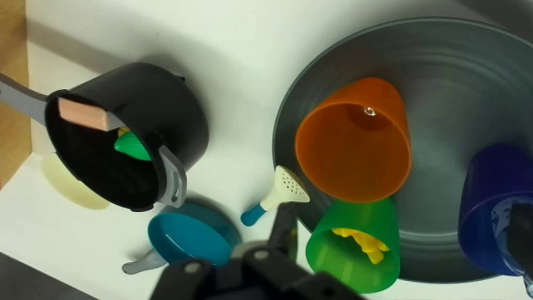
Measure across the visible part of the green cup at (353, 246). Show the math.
True size ~ 8.0 cm
Edges: (305, 248), (399, 245)
Size in pixels = sqrt((399 - 305)**2 + (248 - 245)**2) = 94 px
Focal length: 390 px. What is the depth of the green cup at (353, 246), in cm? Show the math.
Distance = focal length * true size / size in pixels = 390 * 8.0 / 94 = 33.2 cm
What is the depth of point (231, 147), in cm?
39.7
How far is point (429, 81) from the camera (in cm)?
30.0
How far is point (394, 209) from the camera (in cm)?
35.3
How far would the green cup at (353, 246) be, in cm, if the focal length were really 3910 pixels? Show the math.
Distance = focal length * true size / size in pixels = 3910 * 8.0 / 94 = 332.8 cm
